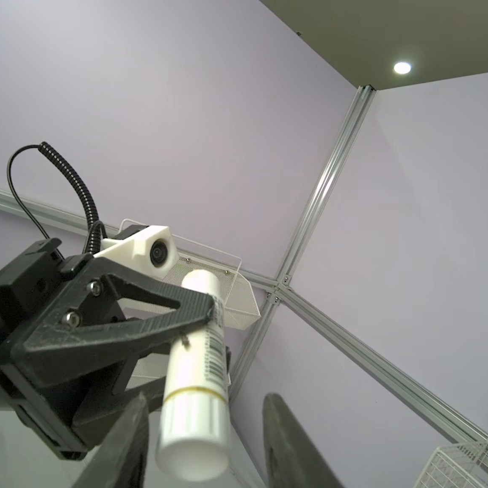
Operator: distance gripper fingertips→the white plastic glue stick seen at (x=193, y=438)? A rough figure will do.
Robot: 0.01 m.
